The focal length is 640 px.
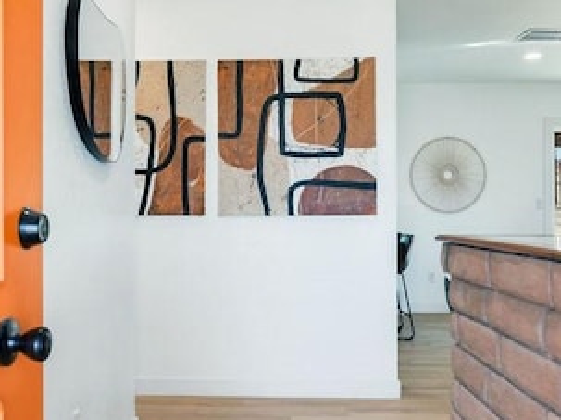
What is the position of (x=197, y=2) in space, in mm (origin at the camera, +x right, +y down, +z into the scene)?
(-500, -1229, 3814)

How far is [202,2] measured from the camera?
12.5 feet

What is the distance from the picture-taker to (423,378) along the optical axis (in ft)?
13.9

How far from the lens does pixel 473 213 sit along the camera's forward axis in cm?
712

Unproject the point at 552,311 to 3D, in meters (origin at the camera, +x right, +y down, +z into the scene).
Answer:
(0.51, 0.19, 1.25)

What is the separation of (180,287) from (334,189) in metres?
1.08

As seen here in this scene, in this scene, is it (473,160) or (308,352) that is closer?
(308,352)

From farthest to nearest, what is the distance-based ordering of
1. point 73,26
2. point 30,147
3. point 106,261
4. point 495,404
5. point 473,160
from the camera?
point 473,160 → point 106,261 → point 73,26 → point 495,404 → point 30,147

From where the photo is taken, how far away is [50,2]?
73.1 inches

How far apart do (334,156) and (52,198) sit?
7.24 ft

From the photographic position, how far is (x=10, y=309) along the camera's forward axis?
84 cm

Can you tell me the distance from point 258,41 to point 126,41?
1.09 m

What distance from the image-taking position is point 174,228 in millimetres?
3818

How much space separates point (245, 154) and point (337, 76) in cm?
70

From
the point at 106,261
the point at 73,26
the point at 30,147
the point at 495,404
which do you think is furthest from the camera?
the point at 106,261

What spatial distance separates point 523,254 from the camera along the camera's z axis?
54.3 inches

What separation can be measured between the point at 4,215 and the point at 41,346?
0.18 meters

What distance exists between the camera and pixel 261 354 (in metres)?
3.80

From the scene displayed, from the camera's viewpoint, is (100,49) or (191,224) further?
(191,224)

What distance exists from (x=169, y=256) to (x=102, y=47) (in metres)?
1.73

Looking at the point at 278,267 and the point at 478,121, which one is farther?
the point at 478,121

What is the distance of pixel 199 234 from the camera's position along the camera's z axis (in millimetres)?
3821

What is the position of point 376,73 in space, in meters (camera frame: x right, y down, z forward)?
(0.55, -0.80, 3.81)
